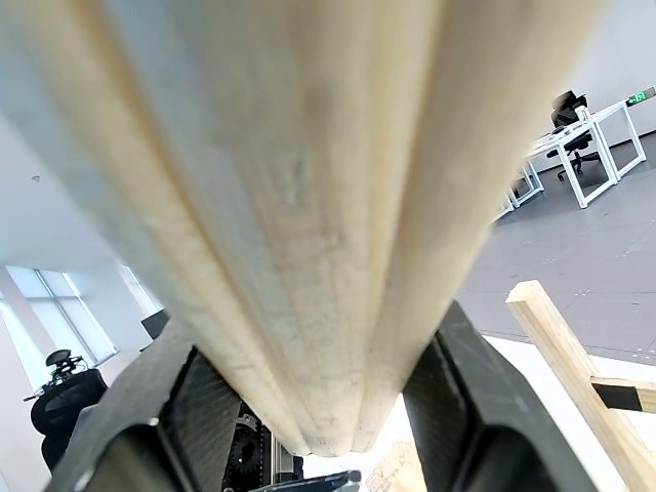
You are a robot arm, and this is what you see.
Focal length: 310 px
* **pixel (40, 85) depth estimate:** 3.4cm.
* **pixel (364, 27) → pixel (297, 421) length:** 9.0cm.
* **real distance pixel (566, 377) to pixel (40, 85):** 37.6cm.
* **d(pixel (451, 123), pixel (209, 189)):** 3.2cm.
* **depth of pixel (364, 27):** 3.1cm.
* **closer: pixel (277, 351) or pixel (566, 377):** Pixel (277, 351).
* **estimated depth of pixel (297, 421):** 8.9cm.
